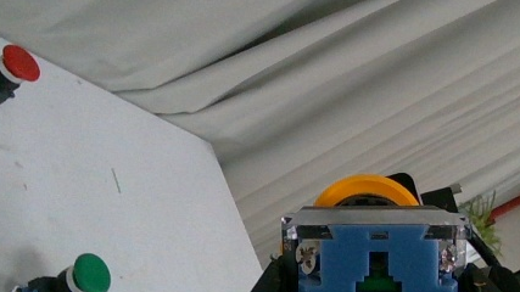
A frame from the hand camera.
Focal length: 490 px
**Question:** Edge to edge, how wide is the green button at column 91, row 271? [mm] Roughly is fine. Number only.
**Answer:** 36

